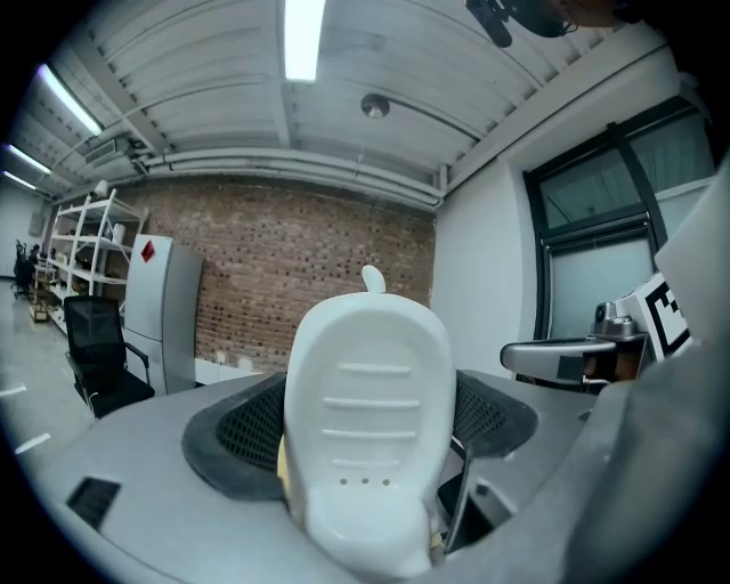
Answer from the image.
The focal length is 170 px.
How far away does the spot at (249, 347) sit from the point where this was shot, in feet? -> About 4.8 feet from the camera.
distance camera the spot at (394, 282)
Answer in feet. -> It's about 6.2 feet away.
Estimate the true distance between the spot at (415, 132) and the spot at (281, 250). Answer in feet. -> It comes to 5.7 feet.
